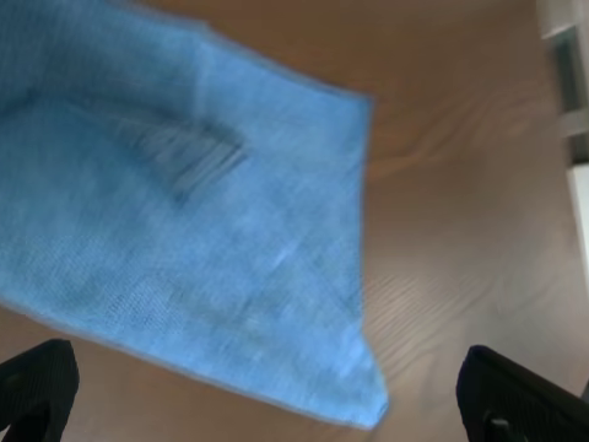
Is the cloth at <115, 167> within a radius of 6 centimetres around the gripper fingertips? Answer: No
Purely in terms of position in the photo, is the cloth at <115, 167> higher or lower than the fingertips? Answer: Higher
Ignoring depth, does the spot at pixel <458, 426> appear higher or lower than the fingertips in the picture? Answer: Lower
